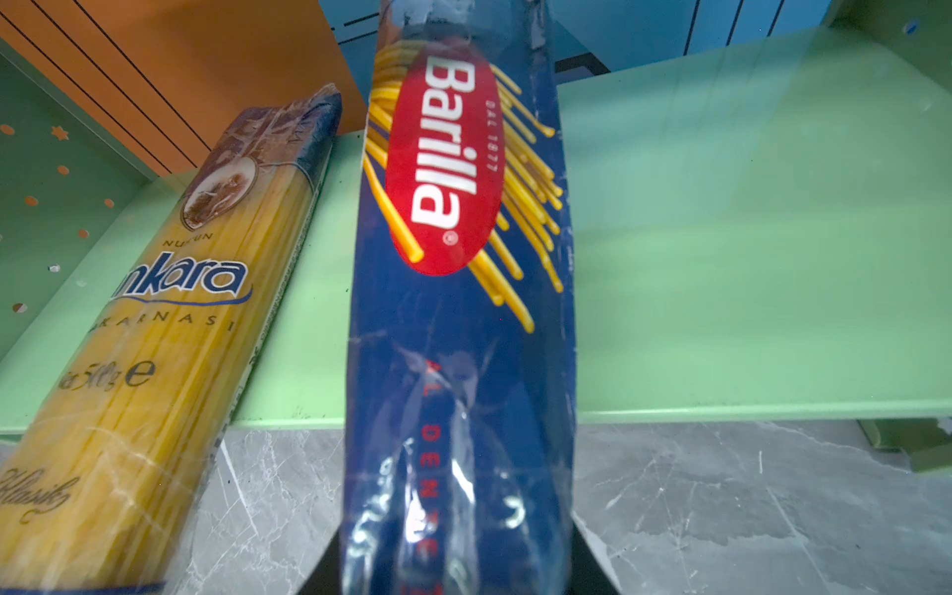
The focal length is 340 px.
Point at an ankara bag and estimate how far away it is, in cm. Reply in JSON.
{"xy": [170, 334], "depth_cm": 13.4}
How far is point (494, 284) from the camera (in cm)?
7.7
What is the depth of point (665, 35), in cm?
31.3
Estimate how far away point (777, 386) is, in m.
0.102
